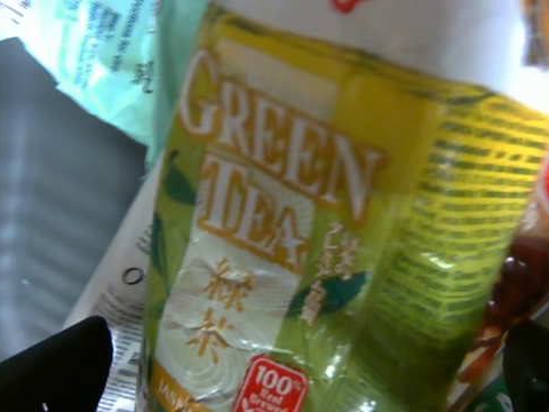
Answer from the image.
Input: Give me the depth of the surface at column 52, row 199. Tell me briefly.
Output: The surface at column 52, row 199 sits about 5.9 inches away.
Input: From this vantage point, how far off is the surface at column 33, row 276? Tell me briefly.
Output: It's 6.6 inches away.
Input: what is distance between the surface at column 52, row 199 and the surface at column 57, row 112
Tell me briefly.
Output: ~1.4 inches
Input: what is distance between the surface at column 85, row 169 and the surface at column 42, row 90
Tell me briefly.
Output: Estimated: 1.2 inches.
Input: Does the camera see the surface at column 57, row 112 from a shorter distance than the surface at column 313, row 111? Yes or no?
Output: No
